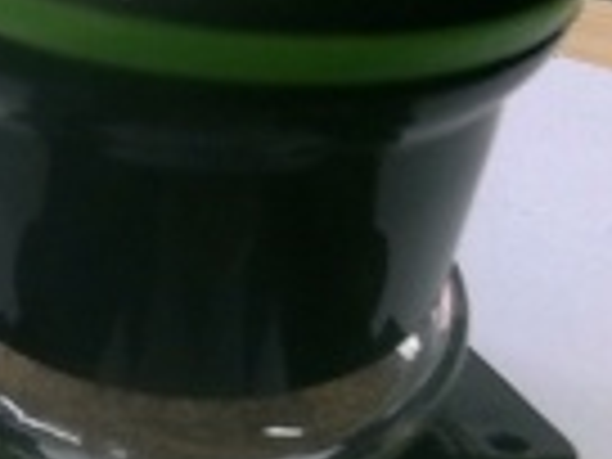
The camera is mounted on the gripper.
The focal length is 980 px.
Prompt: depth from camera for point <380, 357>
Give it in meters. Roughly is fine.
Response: About 0.06 m

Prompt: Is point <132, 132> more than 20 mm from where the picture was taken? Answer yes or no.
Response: Yes

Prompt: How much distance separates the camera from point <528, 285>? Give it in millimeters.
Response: About 206 mm

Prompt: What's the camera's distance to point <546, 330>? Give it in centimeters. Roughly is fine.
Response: About 20 cm

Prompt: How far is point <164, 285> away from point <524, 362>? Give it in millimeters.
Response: About 145 mm

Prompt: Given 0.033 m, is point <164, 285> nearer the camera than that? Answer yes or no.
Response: No

